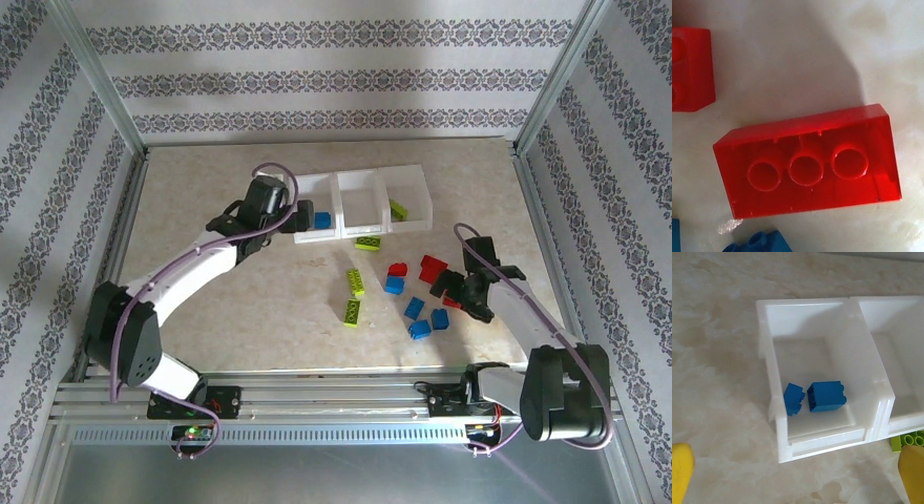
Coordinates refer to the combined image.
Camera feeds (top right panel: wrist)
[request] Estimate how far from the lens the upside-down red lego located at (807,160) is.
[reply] 4 in
